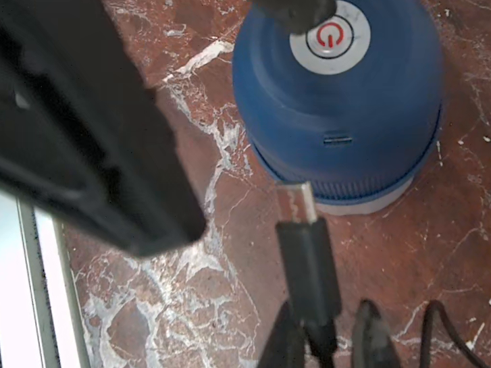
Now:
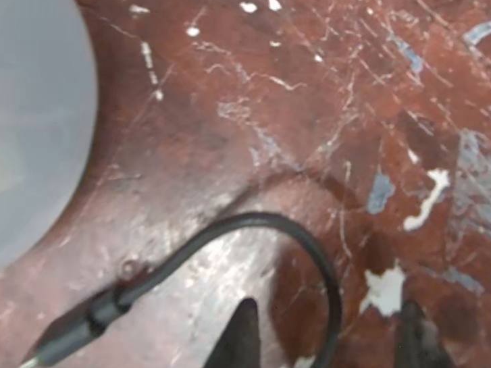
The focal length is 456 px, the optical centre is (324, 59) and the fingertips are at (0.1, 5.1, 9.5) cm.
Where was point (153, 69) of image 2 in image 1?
[440, 152]
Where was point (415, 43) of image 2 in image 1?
out of view
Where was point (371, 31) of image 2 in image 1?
out of view
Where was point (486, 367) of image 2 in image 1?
out of view
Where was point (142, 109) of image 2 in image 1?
[432, 168]
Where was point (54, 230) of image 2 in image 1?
[382, 209]
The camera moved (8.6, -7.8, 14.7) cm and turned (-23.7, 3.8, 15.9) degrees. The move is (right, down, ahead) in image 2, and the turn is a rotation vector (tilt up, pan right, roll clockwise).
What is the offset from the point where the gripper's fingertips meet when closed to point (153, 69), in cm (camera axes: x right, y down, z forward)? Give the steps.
Same point in image 1: (440, 152)
Lens distortion: small
With the camera's turn undone = (440, 152) rotated by (23.7, -3.8, -15.9) degrees = (404, -69)
Parallax in x = 404 - 153 = 251 px
Pixels from centre = 404 - 324 = 80 px
Depth = (focal length * move right - pixels from centre * move ahead) / parallax = (456 * 8.6 - 80 * 14.7) / 251 = (3921.6 - 1176) / 251 = 2745.6 / 251 = 10.9 cm
Right of the camera = (x - centre x) * depth / focal length = (153 - 324) * 10.9 / 456 = -4.1 cm
Down from the camera = (y - centre y) * depth / focal length = (69 - 59) * 10.9 / 456 = 0.2 cm
Offset = (right, down, depth) - fingertips = (-4.1, 0.2, 10.9) - (0.1, 5.1, 9.5) = (-4.2, -4.9, 1.4) cm
Between the fingers? no
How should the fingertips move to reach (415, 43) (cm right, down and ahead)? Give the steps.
Same point in image 1: out of view, so can't triangulate
Depth: about 10.2 cm
Right of the camera = (x - centre x) * depth / focal length = (415 - 324) * 10.2 / 456 = 2.0 cm
Down from the camera = (y - centre y) * depth / focal length = (43 - 59) * 10.2 / 456 = -0.4 cm
Offset = (right, down, depth) - fingertips = (2.0, -0.4, 10.2) - (0.1, 5.1, 9.5) = (1.9, -5.5, 0.7) cm
Between the fingers? no
